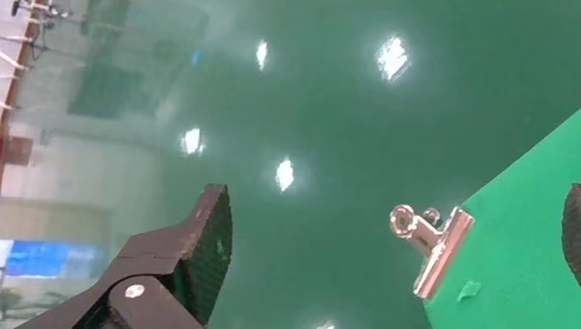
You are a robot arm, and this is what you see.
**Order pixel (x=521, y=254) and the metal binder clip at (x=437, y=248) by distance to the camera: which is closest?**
Pixel (x=521, y=254)

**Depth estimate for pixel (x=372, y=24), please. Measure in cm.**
50.6 centimeters

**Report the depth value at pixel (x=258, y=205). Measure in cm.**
64.7 centimeters

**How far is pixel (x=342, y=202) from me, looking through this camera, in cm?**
51.1 centimeters

